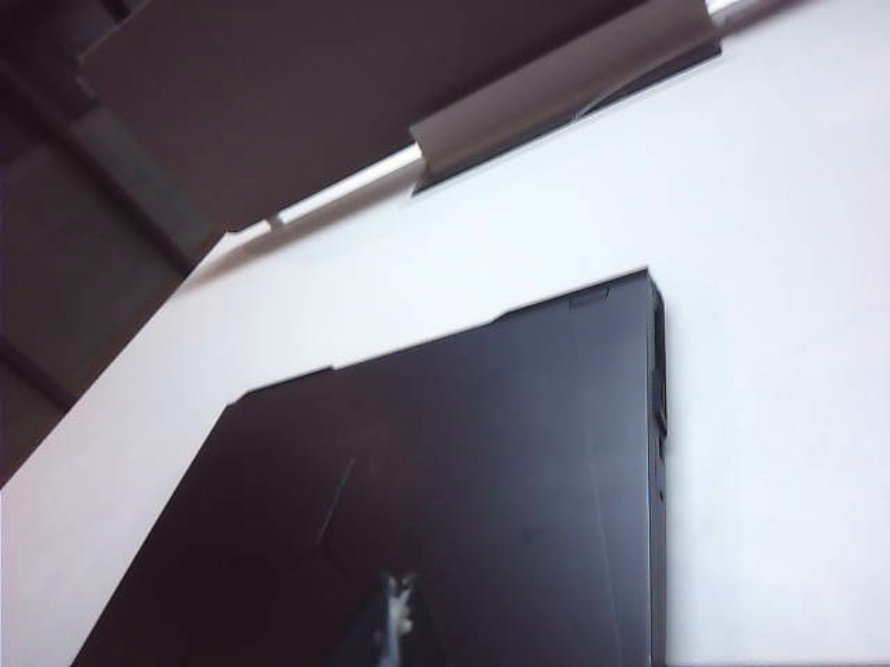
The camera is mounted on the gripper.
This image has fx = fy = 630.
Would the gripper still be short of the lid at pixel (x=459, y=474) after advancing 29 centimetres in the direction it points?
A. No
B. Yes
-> A
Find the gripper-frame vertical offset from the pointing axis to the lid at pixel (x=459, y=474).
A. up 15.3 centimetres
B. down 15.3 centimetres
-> B
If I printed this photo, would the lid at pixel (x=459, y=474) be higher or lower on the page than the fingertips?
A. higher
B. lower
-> A
